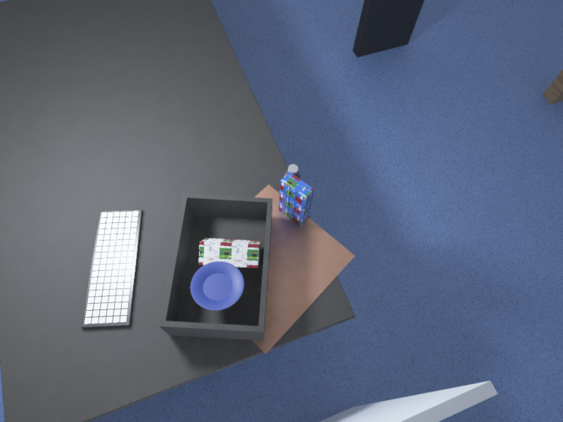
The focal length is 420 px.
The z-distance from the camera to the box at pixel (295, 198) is 3.9 ft.
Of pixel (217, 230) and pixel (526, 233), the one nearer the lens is pixel (217, 230).
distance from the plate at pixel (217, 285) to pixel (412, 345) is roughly 3.4 ft
